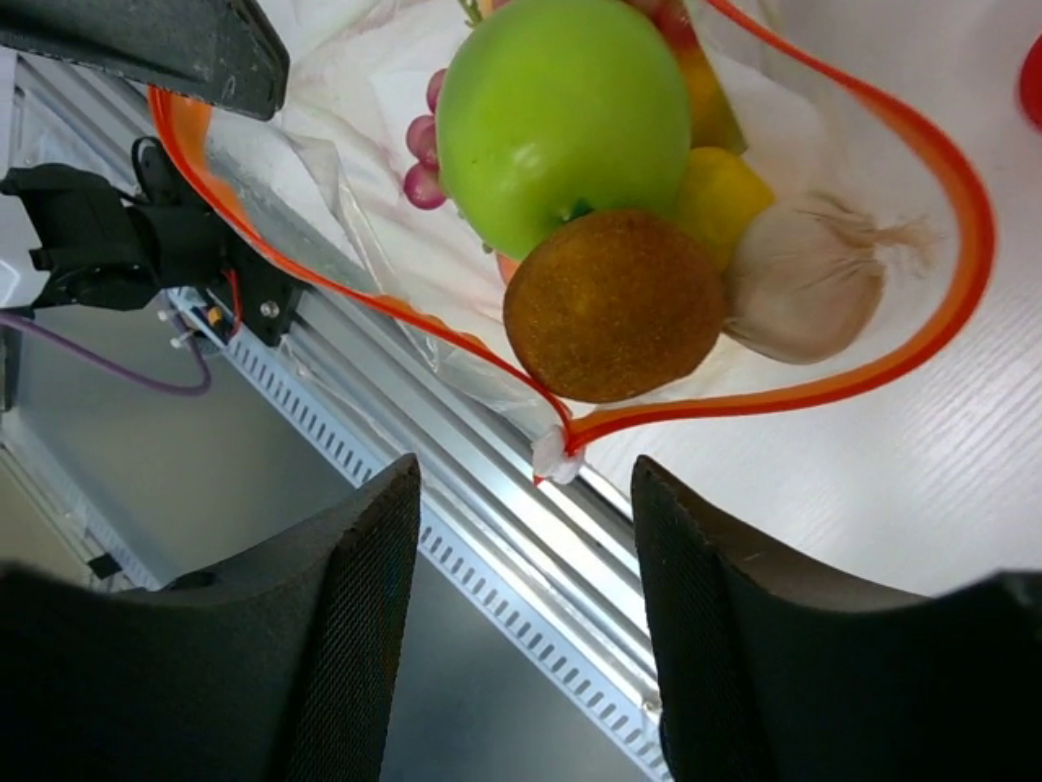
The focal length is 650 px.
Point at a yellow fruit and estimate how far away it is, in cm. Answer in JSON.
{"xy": [722, 196], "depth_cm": 19.0}
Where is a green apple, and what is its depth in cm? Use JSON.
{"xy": [562, 118], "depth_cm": 16.7}
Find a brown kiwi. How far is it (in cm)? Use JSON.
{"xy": [612, 308], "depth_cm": 15.6}
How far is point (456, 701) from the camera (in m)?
0.515
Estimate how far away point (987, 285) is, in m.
0.290
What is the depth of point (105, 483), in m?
0.713
